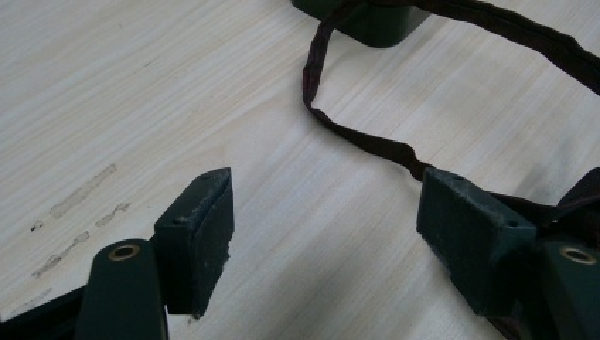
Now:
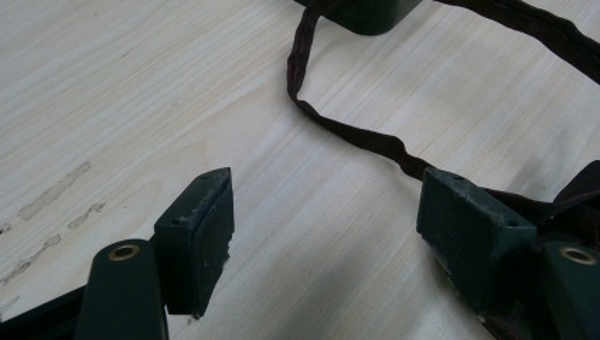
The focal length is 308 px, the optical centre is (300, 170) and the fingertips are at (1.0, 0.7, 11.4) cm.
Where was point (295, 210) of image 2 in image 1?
[309, 212]
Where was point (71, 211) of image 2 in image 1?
[99, 210]
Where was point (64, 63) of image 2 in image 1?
[91, 71]
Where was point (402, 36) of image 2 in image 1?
[411, 48]
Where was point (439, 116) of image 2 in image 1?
[447, 125]
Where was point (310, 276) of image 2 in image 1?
[324, 275]
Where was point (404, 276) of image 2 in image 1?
[413, 276]
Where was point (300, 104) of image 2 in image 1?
[315, 112]
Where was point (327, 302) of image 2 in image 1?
[341, 299]
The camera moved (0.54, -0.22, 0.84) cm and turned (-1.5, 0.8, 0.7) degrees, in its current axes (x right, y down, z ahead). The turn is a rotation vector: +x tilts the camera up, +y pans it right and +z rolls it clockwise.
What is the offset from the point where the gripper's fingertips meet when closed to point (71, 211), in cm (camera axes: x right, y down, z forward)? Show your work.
Match in image 1: (99, 210)
Lens distortion: small
Corrected for the turn = (99, 210) rotated by (1.5, -0.8, -0.7) degrees = (94, 205)
Parallax in x = 94 - 71 = 23 px
Pixels from centre = 94 - 300 = -206 px
Depth = (focal length * move right - pixels from centre * move ahead) / parallax = (308 * 0.54 - (-206) * 0.84) / 23 = (166.32 - (-173.04)) / 23 = 339.36 / 23 = 14.8 cm
Right of the camera = (x - centre x) * depth / focal length = (71 - 300) * 14.8 / 308 = -11.0 cm
Down from the camera = (y - centre y) * depth / focal length = (211 - 170) * 14.8 / 308 = 2.0 cm
From the fingertips = (right, down, depth) - fingertips = (-11.0, 2.0, 14.8) - (1.0, 0.7, 11.4) = (-12.0, 1.3, 3.4) cm
Is that point where the fingertips would close? no
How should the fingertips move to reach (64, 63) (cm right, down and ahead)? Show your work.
Match in image 1: (91, 71)
Lens distortion: small
Corrected for the turn = (91, 71) rotated by (1.5, -0.8, -0.7) degrees = (82, 64)
Parallax in x = 82 - 64 = 18 px
Pixels from centre = 82 - 300 = -218 px
Depth = (focal length * move right - pixels from centre * move ahead) / parallax = (308 * 0.54 - (-218) * 0.84) / 18 = (166.32 - (-183.12)) / 18 = 349.44 / 18 = 19.4 cm
Right of the camera = (x - centre x) * depth / focal length = (64 - 300) * 19.4 / 308 = -14.9 cm
Down from the camera = (y - centre y) * depth / focal length = (63 - 170) * 19.4 / 308 = -6.7 cm
From the fingertips = (right, down, depth) - fingertips = (-14.9, -6.7, 19.4) - (1.0, 0.7, 11.4) = (-15.9, -7.4, 8.0) cm
Is that point where the fingertips would close? no
